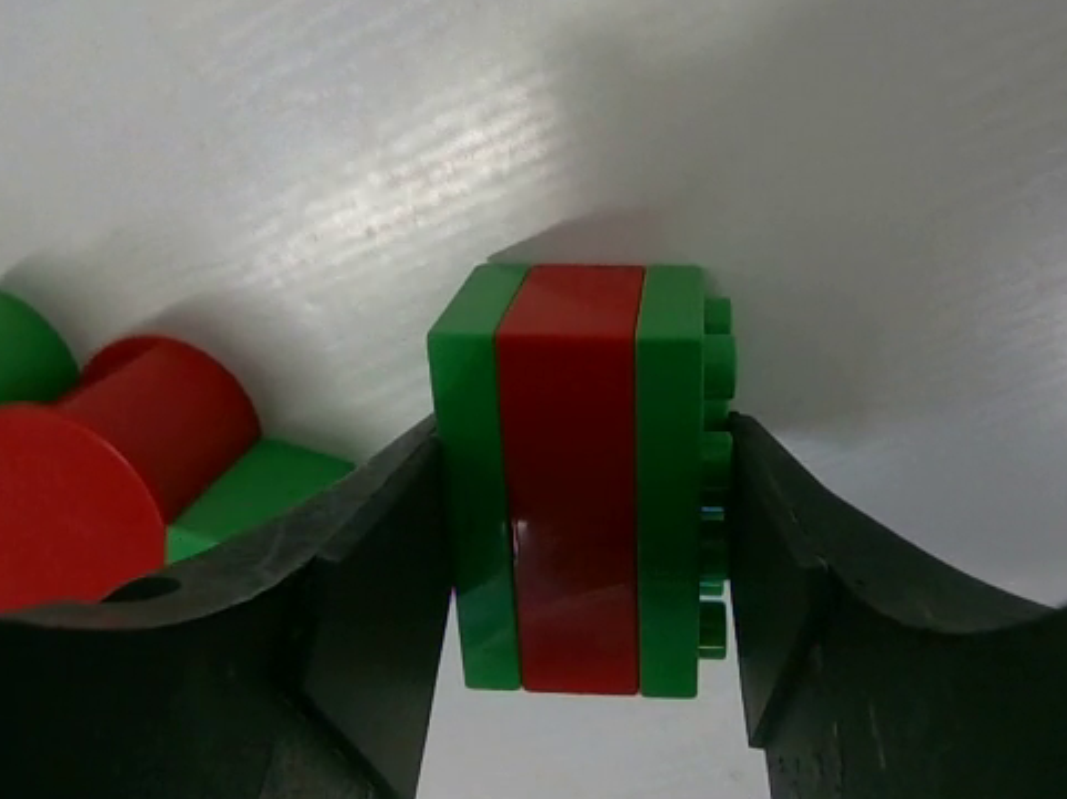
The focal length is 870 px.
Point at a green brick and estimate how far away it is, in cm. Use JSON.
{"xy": [461, 339], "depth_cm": 11.8}
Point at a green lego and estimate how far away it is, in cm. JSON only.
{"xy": [682, 328], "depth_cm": 12.0}
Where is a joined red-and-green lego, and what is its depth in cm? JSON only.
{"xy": [585, 379], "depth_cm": 12.0}
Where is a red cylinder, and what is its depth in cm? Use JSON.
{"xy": [71, 485], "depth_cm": 13.9}
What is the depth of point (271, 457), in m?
0.162
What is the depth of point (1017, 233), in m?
0.135
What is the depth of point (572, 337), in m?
0.118
